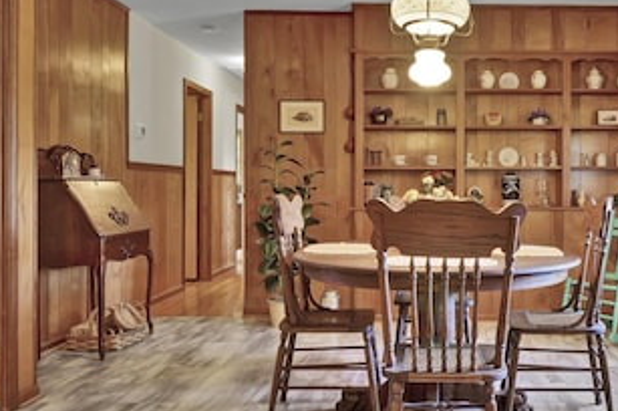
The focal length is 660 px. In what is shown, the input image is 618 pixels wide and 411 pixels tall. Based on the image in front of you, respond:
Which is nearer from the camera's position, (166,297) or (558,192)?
(558,192)

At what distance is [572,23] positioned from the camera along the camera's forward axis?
5121mm

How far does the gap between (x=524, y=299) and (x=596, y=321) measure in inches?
102

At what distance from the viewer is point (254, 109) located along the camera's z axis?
5672 millimetres

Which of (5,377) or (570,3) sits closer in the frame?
(5,377)

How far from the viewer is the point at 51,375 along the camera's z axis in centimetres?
414

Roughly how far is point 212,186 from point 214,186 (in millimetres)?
55

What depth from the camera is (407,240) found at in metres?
2.10

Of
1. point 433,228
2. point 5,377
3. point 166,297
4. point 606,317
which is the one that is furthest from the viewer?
point 166,297

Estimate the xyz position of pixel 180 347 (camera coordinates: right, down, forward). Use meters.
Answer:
(-0.83, 0.95, 4.70)

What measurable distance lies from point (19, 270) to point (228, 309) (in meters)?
2.73

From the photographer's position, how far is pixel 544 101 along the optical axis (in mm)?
5362

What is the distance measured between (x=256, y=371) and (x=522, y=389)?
1604 mm

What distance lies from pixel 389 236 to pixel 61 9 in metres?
3.71

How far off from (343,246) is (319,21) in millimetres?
2742

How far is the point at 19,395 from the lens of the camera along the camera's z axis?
3.52 meters

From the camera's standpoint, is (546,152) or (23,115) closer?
(23,115)

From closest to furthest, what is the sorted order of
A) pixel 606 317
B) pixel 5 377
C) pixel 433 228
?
pixel 433 228, pixel 5 377, pixel 606 317

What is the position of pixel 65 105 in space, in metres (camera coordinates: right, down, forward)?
(-1.64, -0.70, 4.99)

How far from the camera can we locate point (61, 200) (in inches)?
177

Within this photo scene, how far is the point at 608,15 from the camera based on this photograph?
506 centimetres

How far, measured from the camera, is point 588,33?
16.7 feet

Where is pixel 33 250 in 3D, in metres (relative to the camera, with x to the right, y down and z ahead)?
(-1.35, 0.23, 3.66)
